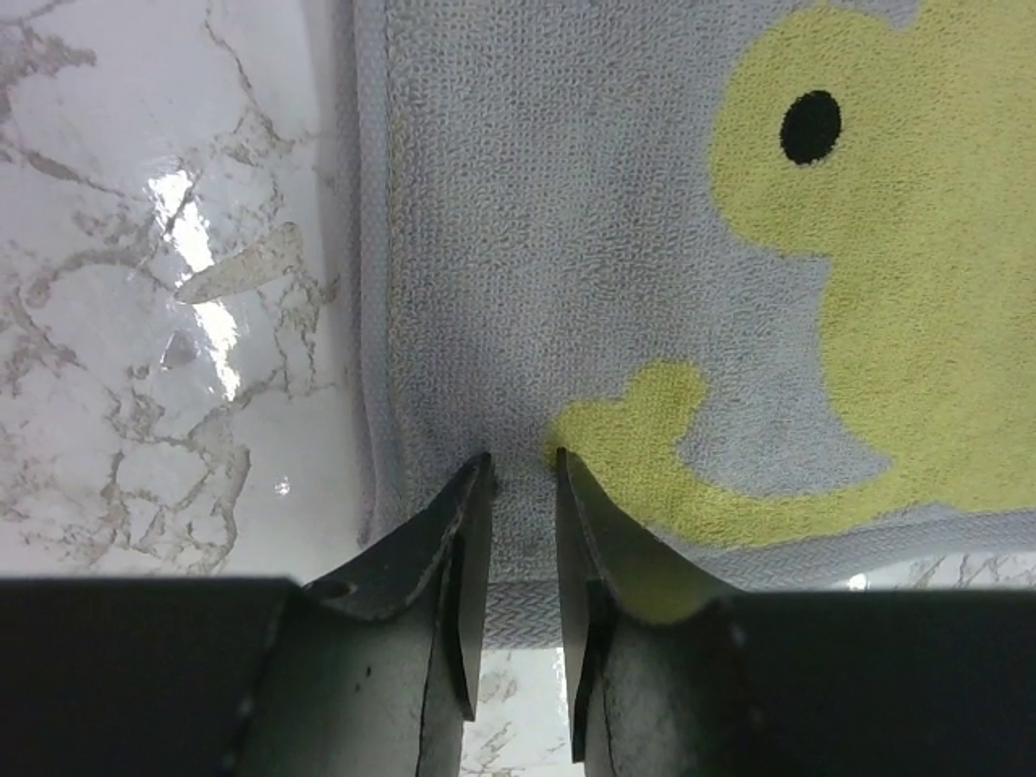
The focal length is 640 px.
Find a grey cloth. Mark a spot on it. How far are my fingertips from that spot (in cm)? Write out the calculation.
Where the fingertips would meet: at (520, 470), depth ≈ 14.9 cm
Grey cloth: at (552, 251), depth ≈ 13.1 cm
Ahead = object depth - fingertip depth = 13.1 - 14.9 = -1.8 cm
Right of the fingertips ≈ 0.7 cm
Down from the fingertips ≈ -4.7 cm
Distance = √(ahead² + right² + down²) = √((-1.8)² + 0.7² + (-4.7)²) = 5.1 cm
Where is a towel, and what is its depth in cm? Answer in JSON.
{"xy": [706, 246], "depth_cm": 13.8}
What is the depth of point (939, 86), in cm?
13.7
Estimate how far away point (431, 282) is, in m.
0.128
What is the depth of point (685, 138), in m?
0.129
